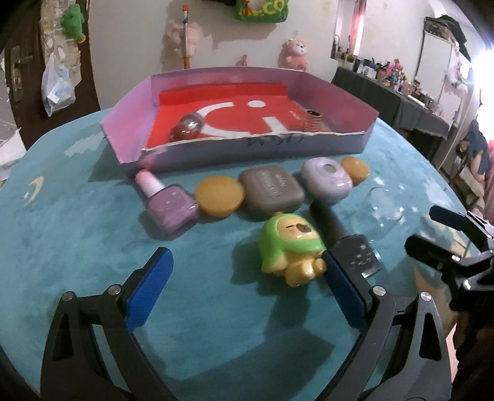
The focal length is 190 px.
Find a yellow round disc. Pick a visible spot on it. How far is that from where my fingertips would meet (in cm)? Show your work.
Where the fingertips would meet: pixel (244, 246), depth ≈ 13.1 cm
Yellow round disc: pixel (218, 194), depth ≈ 14.5 cm
Forward = object depth − fingertip depth = 14.5 − 13.1 = 1.4 cm
Right of the fingertips ≈ -2.0 cm
Down from the fingertips ≈ -3.7 cm
Distance = √(forward² + right² + down²) = √(1.4² + (-2.0)² + (-3.7)²) = 4.4 cm
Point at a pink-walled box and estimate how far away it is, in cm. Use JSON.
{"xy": [349, 120], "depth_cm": 24.8}
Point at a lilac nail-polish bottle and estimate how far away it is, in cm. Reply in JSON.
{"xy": [170, 206], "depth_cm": 13.1}
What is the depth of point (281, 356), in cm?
8.1
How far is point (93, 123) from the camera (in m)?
0.283
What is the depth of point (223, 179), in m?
0.156
